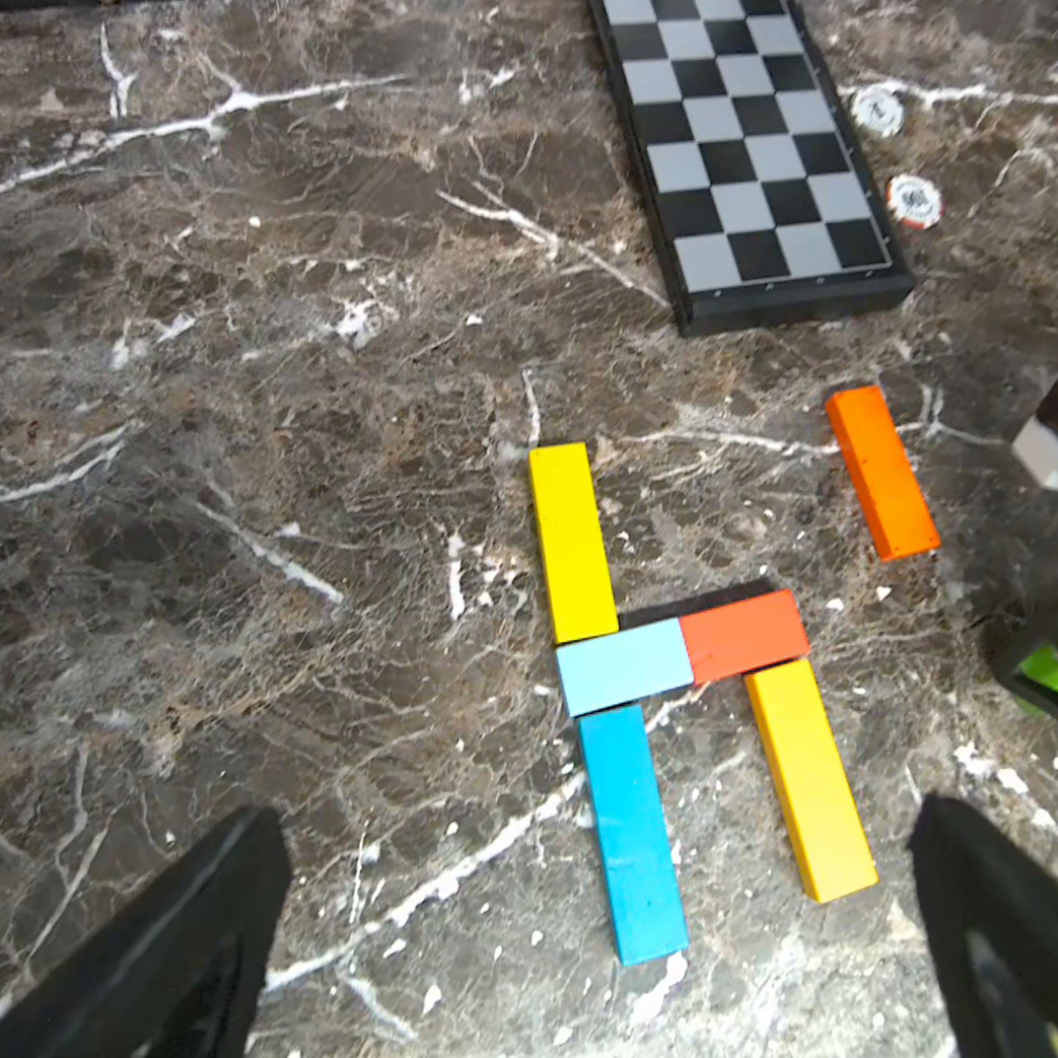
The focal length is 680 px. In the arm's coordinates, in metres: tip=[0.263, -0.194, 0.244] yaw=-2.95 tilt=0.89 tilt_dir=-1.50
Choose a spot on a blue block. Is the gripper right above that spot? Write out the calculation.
Blue block: pixel (642, 886)
Where the gripper would land: (514, 787)
Error right in the picture ~ 0.054 m
Error up in the picture ~ -0.035 m
Picture right, in the arm's axes = (cos(yaw), sin(yaw)) = (cos(-2.95), sin(-2.95)) = (-0.982, -0.190)
Picture up, in the arm's axes = (-sin(yaw), cos(yaw)) = (0.190, -0.982)
Move = error right * picture right + error up * picture up = 0.054 * (-0.982, -0.190) + (-0.035) * (0.190, -0.982) = (-0.060, 0.024) m
New position = tip + move = (0.263, -0.194) + (-0.060, 0.024) = (0.203, -0.170) m
Length of the move = sqrt((-0.060)**2 + 0.024**2) = 0.065 m
Lined up (within 0.02 m)? 0.065 >= 0.02, so no
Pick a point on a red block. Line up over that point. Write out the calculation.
Red block: pixel (744, 636)
Where the gripper would land: (514, 787)
Error right in the picture ~ 0.107 m
Error up in the picture ~ 0.061 m
Picture right, in the arm's axes = (cos(yaw), sin(yaw)) = (cos(-2.95), sin(-2.95)) = (-0.982, -0.190)
Picture up, in the arm's axes = (-sin(yaw), cos(yaw)) = (0.190, -0.982)
Move = error right * picture right + error up * picture up = 0.107 * (-0.982, -0.190) + 0.061 * (0.190, -0.982) = (-0.093, -0.080) m
New position = tip + move = (0.263, -0.194) + (-0.093, -0.080) = (0.170, -0.274) m
Length of the move = sqrt((-0.093)**2 + (-0.080)**2) = 0.123 m
Already lined up (within 0.02 m)? 0.123 >= 0.02, so no
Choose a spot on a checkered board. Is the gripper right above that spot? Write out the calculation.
Checkered board: pixel (771, 226)
Where the gripper would land: (514, 787)
Error right in the picture ~ 0.138 m
Error up in the picture ~ 0.278 m
Picture right, in the arm's axes = (cos(yaw), sin(yaw)) = (cos(-2.95), sin(-2.95)) = (-0.982, -0.190)
Picture up, in the arm's axes = (-sin(yaw), cos(yaw)) = (0.190, -0.982)
Move = error right * picture right + error up * picture up = 0.138 * (-0.982, -0.190) + 0.278 * (0.190, -0.982) = (-0.083, -0.299) m
New position = tip + move = (0.263, -0.194) + (-0.083, -0.299) = (0.180, -0.493) m
Length of the move = sqrt((-0.083)**2 + (-0.299)**2) = 0.310 m
Lined up (within 0.02 m)? 0.310 >= 0.02, so no
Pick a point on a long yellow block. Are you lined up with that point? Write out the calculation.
Long yellow block: pixel (812, 784)
Where the gripper would land: (514, 787)
Error right in the picture ~ 0.132 m
Error up in the picture ~ 0.000 m
Picture right, in the arm's axes = (cos(yaw), sin(yaw)) = (cos(-2.95), sin(-2.95)) = (-0.982, -0.190)
Picture up, in the arm's axes = (-sin(yaw), cos(yaw)) = (0.190, -0.982)
Move = error right * picture right + error up * picture up = 0.132 * (-0.982, -0.190) + 0.000 * (0.190, -0.982) = (-0.130, -0.025) m
New position = tip + move = (0.263, -0.194) + (-0.130, -0.025) = (0.133, -0.219) m
Length of the move = sqrt((-0.130)**2 + (-0.025)**2) = 0.132 m
Lined up (within 0.02 m)? 0.132 >= 0.02, so no
